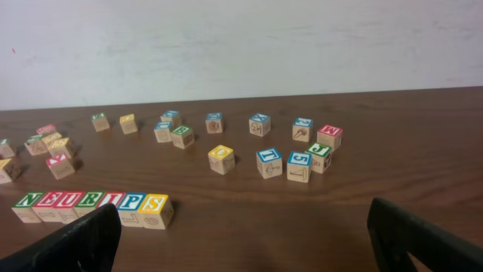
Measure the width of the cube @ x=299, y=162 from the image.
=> About 30 mm.
